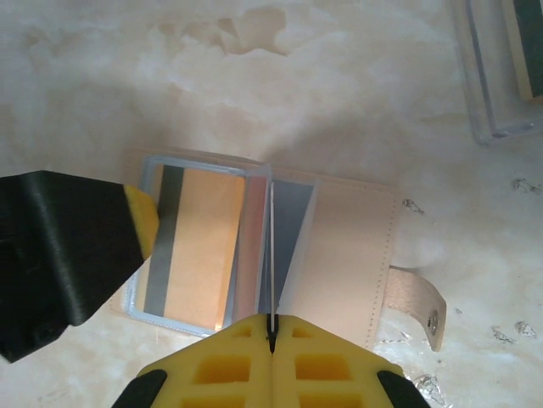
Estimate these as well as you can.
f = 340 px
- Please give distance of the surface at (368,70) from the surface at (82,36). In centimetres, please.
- The distance is about 17.6 cm.
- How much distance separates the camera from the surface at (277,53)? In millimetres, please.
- It's about 184 mm away.
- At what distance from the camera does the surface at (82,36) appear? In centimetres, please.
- It's roughly 20.8 cm from the lens.
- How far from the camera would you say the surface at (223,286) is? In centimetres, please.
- Looks like 18.5 cm.
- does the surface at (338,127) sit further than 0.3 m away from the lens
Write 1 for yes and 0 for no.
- 0
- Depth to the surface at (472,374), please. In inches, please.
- Estimated at 6.7 in.
